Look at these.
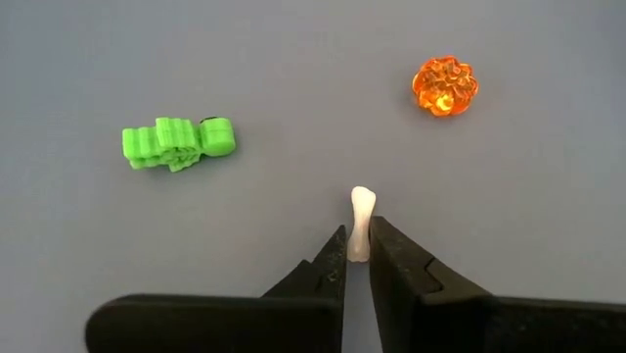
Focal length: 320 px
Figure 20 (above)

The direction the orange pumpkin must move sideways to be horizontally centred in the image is left.
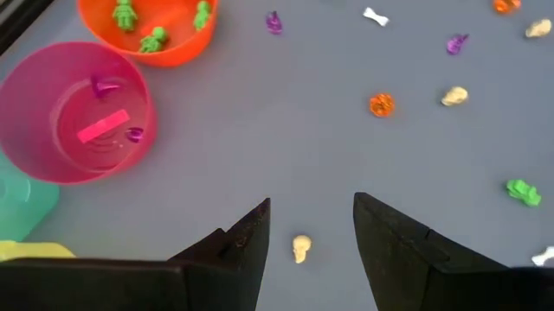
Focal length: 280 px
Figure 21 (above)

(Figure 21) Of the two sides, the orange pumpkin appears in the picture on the right.
